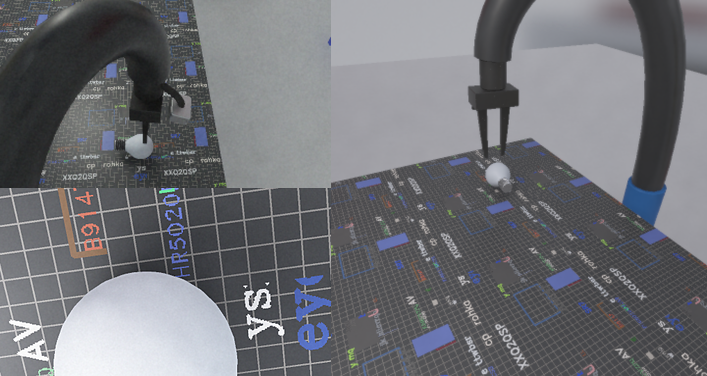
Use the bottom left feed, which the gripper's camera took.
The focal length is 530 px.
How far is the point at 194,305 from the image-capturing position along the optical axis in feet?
0.51

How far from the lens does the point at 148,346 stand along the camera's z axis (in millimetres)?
143

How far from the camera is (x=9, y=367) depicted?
0.20 m

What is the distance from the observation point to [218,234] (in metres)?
0.19

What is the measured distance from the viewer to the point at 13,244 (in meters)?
0.19

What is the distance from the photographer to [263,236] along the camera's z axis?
0.19 metres

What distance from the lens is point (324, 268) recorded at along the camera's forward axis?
0.19 meters

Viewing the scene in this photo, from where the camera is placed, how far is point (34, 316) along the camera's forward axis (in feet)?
0.64
